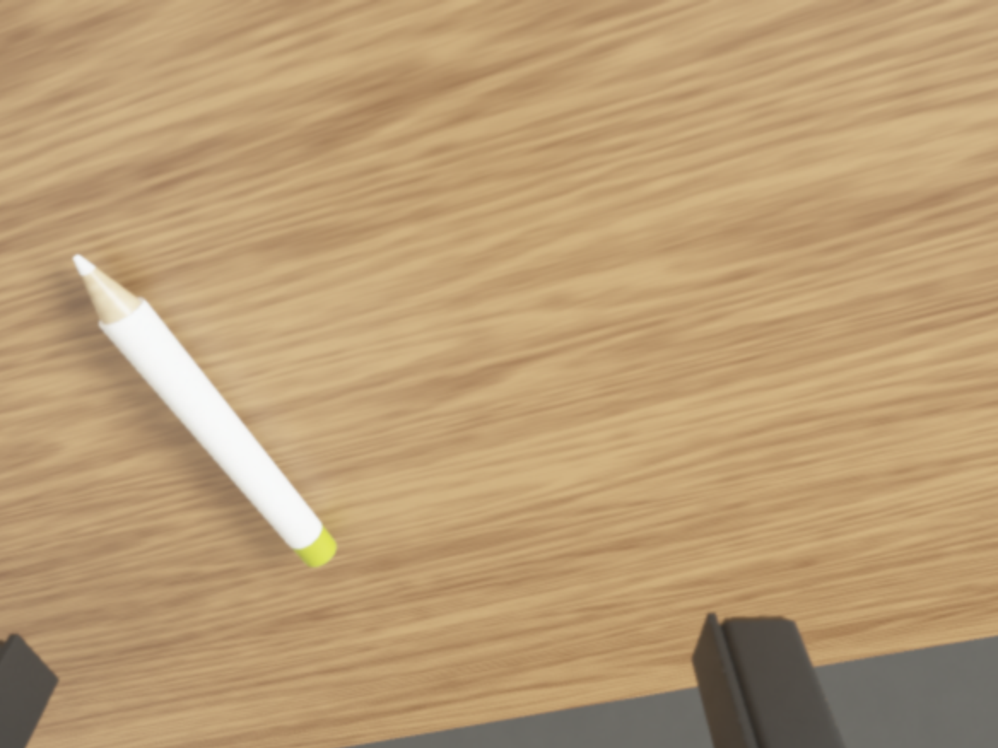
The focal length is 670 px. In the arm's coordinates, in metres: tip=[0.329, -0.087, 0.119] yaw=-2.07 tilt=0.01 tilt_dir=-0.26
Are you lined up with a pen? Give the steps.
Pen: at (204, 412)
Going straight down, the gripper lands at: (410, 377)
Error right in the picture ≈ -0.049 m
Error up in the picture ≈ -0.002 m
Picture right, in the arm's axes = (cos(yaw), sin(yaw)) = (cos(-2.07), sin(-2.07)) = (-0.479, -0.878)
Picture up, in the arm's axes = (-sin(yaw), cos(yaw)) = (0.878, -0.479)
Move = error right × picture right + error up × picture up = -0.049 × (-0.479, -0.878) + (-0.002) × (0.878, -0.479) = (0.022, 0.044) m
Goal = tip + move = (0.329, -0.087) + (0.022, 0.044) = (0.351, -0.043) m
Length of the move = √(0.022² + 0.044²) = 0.049 m
Lined up (within 0.02 m)? 0.049 ≥ 0.02, so no
